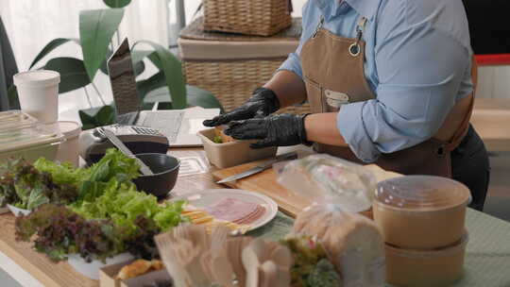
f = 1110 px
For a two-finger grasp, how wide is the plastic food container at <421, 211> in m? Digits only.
0.17
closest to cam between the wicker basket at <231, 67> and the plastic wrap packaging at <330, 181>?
plastic wrap packaging
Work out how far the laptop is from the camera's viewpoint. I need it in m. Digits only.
3.00
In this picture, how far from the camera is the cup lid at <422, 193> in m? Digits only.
2.00
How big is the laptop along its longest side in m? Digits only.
0.31
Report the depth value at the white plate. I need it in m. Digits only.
2.38
